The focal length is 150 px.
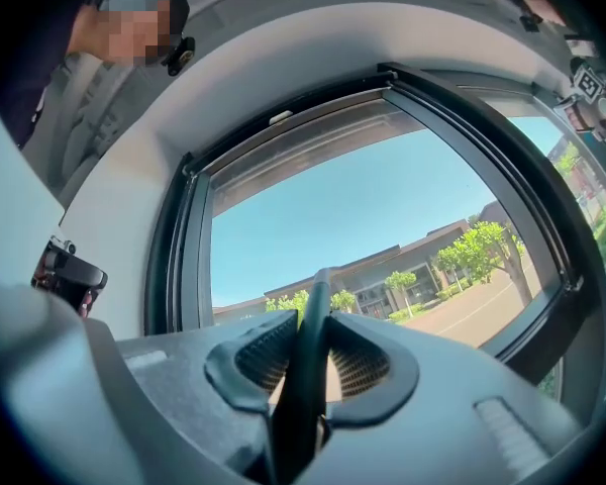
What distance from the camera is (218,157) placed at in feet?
1.50

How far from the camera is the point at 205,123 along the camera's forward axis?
1.466ft

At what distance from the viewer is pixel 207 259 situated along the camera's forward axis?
43.5 cm

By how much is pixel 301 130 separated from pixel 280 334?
0.60 m

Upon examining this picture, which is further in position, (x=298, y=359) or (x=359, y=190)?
(x=359, y=190)

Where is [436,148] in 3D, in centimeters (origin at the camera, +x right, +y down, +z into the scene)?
(33.9, -24.3, 27.3)

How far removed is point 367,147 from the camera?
1.199ft

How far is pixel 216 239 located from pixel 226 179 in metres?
0.25

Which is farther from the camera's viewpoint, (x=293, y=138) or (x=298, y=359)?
(x=293, y=138)

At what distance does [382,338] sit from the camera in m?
0.06

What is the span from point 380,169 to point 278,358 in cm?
40.5

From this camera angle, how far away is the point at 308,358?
7.9 cm

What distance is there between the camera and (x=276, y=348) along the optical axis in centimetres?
7.5

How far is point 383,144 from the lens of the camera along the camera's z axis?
0.35 metres

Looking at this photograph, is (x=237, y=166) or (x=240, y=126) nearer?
(x=240, y=126)

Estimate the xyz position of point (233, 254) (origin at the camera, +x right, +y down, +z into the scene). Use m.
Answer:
(-0.195, 0.033, 0.415)

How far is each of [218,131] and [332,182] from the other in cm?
51.4
